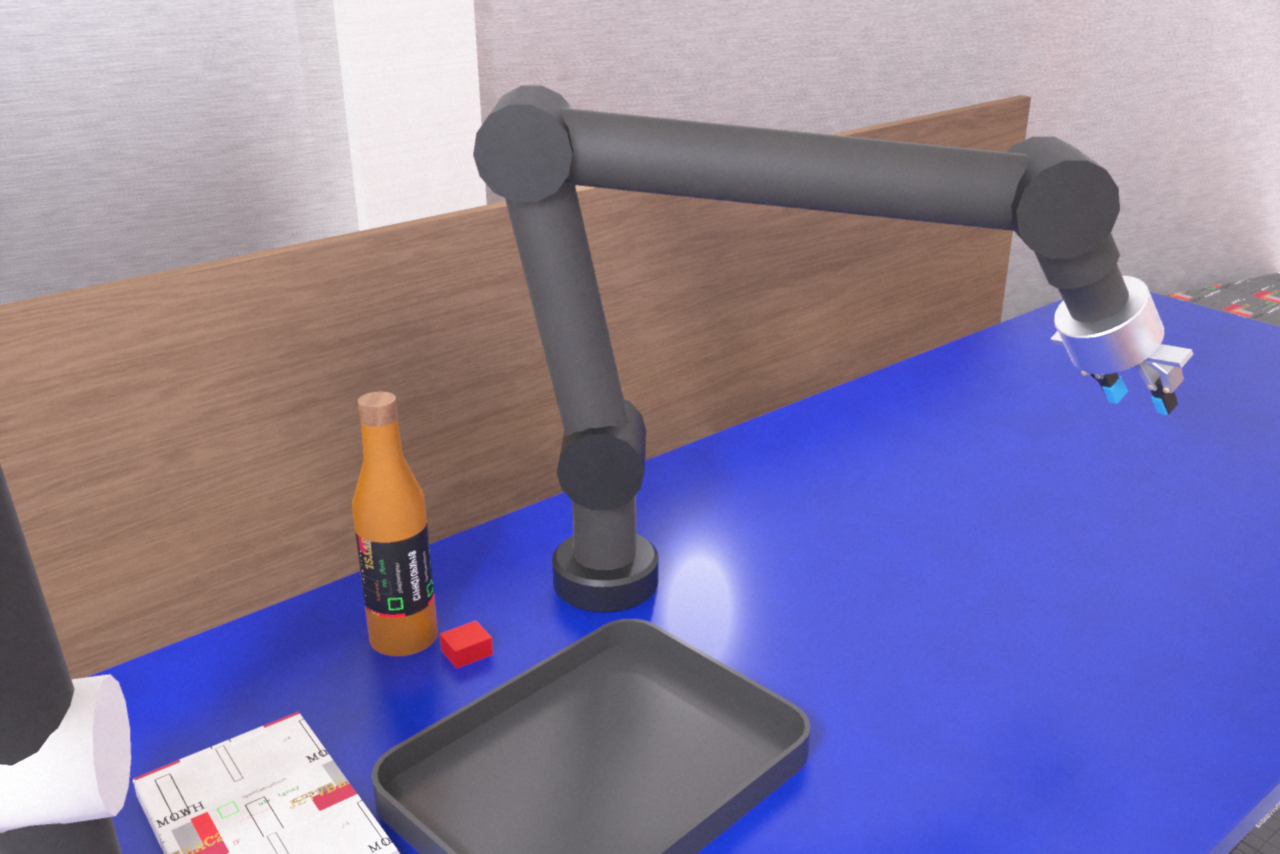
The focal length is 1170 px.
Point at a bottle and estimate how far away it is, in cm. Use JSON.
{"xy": [392, 537], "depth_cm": 96.5}
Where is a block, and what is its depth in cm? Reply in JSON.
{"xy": [466, 644], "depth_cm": 100.1}
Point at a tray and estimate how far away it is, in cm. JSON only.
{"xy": [596, 754], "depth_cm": 89.9}
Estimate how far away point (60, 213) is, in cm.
272.5
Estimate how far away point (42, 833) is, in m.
0.659
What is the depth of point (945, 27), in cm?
355.1
